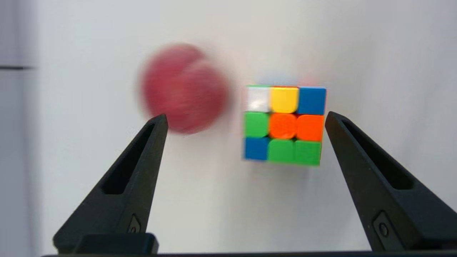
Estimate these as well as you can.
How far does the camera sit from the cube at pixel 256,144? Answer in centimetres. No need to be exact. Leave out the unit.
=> 17
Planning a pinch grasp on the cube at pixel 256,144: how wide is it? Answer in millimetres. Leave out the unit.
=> 16
